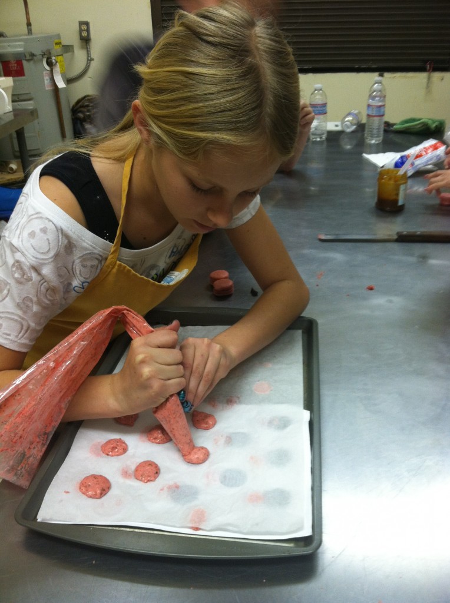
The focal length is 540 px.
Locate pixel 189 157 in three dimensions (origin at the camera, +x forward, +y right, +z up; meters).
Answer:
(0.79, -0.05, 0.21)

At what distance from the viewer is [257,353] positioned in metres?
1.00

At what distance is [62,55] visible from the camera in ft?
11.7

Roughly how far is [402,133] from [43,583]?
222 centimetres

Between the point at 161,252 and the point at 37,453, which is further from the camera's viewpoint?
the point at 161,252

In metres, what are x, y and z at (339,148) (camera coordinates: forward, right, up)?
(2.20, 0.47, 0.63)

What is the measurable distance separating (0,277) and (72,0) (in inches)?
132

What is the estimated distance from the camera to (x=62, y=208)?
0.89m

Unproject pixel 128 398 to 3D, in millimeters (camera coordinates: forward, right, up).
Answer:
(793, -143, -144)

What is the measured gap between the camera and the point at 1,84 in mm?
2758

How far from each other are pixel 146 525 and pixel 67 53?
3.72 meters

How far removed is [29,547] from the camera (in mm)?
630

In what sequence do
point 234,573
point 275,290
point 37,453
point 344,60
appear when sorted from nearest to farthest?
point 234,573 → point 37,453 → point 275,290 → point 344,60

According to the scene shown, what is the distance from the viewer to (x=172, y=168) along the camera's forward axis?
2.77 feet

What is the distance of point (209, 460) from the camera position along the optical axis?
761mm

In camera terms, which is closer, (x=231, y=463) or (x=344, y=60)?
(x=231, y=463)

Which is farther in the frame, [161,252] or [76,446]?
[161,252]

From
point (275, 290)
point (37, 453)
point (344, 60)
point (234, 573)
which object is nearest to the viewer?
point (234, 573)

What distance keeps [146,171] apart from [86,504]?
1.97ft

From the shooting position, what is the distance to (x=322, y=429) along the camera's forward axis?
2.62ft

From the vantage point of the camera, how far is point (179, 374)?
0.79 metres

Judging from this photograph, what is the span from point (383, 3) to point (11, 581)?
3.48 m

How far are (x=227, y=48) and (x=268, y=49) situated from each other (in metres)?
0.07
